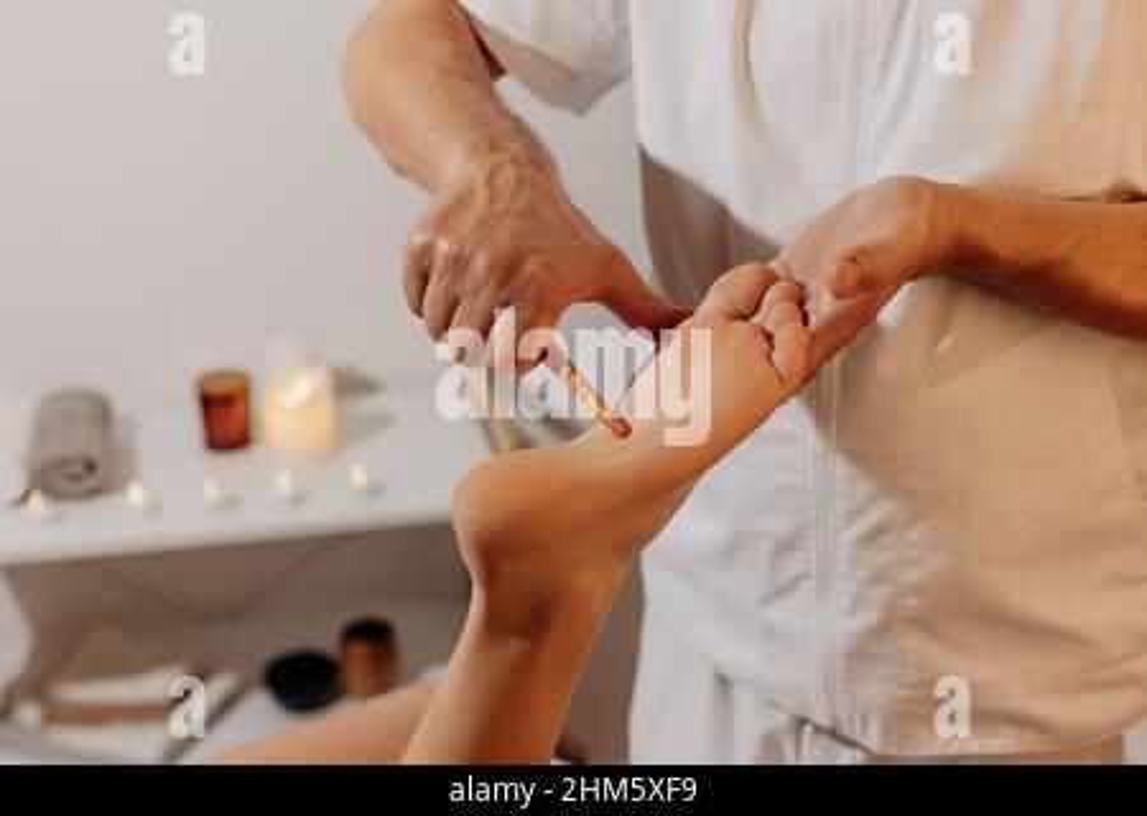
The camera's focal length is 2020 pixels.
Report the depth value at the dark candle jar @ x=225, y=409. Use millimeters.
approximately 2232 millimeters
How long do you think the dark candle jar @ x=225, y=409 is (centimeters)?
approximately 8.5 centimeters
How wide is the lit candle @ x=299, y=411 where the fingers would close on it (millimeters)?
approximately 79 millimeters
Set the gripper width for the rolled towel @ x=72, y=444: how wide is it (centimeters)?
approximately 8.6 centimeters
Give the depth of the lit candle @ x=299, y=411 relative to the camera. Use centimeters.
approximately 222.6 centimeters
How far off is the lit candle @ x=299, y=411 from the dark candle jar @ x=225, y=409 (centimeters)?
approximately 8.3 centimeters
